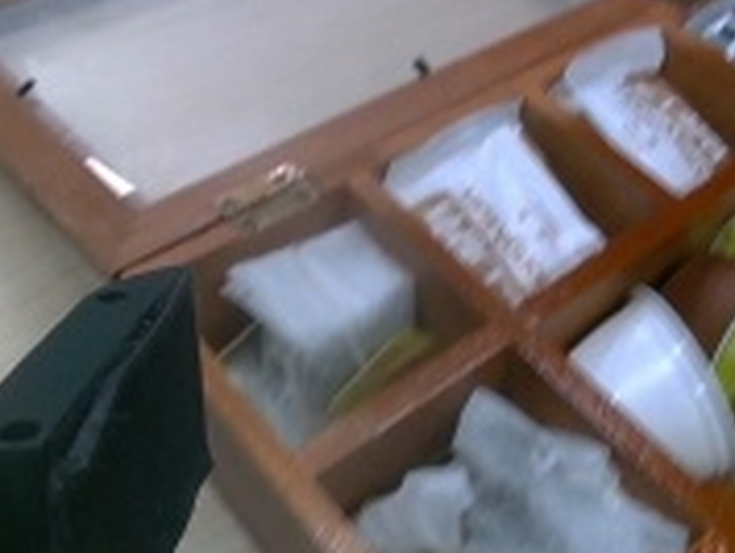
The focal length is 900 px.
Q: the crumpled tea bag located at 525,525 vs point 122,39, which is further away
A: Point 122,39.
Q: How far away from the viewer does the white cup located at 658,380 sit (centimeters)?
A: About 20.5 centimetres.
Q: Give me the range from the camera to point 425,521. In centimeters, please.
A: About 18.7 centimetres.
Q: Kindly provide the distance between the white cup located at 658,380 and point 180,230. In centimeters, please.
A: About 11.9 centimetres.
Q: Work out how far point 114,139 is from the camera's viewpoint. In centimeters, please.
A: About 30.8 centimetres.
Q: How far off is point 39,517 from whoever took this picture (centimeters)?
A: About 6.7 centimetres.
